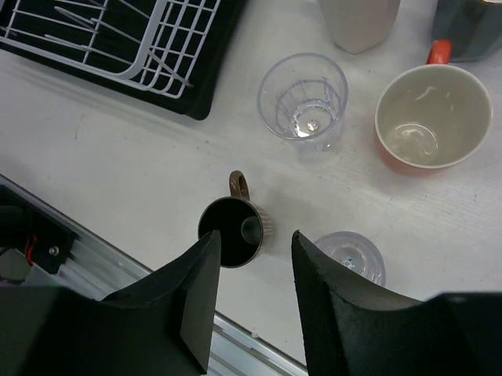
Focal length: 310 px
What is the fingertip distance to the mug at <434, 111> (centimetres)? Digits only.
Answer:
22.6
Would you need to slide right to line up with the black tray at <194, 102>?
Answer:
no
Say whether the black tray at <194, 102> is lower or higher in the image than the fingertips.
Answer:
higher
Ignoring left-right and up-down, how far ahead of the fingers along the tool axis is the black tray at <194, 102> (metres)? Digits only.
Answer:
0.232
